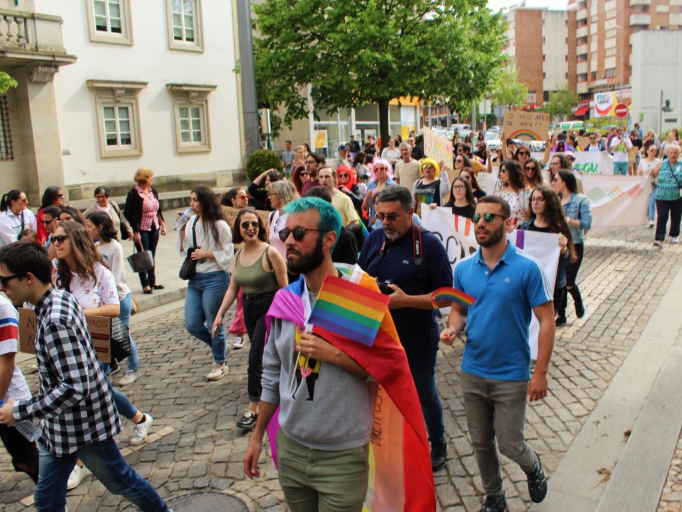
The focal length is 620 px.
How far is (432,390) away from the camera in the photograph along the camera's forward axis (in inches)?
162

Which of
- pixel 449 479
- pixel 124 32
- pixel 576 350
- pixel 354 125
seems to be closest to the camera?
pixel 449 479

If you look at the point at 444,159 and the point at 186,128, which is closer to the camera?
the point at 444,159

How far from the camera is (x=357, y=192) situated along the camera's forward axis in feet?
31.1

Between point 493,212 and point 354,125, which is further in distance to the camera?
point 354,125

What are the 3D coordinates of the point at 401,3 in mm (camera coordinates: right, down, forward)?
(2320, -9731, 23768)

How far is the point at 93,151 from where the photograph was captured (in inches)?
819

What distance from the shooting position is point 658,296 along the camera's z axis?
8381 mm

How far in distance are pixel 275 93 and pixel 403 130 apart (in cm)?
1899

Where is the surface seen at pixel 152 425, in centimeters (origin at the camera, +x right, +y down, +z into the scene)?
(-157, 141, 514)

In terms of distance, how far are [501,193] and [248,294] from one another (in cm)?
396

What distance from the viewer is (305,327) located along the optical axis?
2.58m

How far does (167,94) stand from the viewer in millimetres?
23069

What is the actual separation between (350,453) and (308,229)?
3.13ft

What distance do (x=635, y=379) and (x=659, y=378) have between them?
194 millimetres

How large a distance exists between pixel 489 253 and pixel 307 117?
2311cm

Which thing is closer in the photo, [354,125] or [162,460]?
[162,460]

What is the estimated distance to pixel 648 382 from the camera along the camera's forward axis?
5554 millimetres

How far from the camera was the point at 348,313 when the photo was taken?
2488mm

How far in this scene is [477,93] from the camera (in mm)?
24968

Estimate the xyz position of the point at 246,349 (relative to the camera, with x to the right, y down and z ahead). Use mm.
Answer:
(-1075, 1058, 7030)

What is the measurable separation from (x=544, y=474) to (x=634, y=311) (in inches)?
173

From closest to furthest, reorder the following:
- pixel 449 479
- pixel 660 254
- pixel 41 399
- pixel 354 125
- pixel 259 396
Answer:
pixel 41 399, pixel 449 479, pixel 259 396, pixel 660 254, pixel 354 125
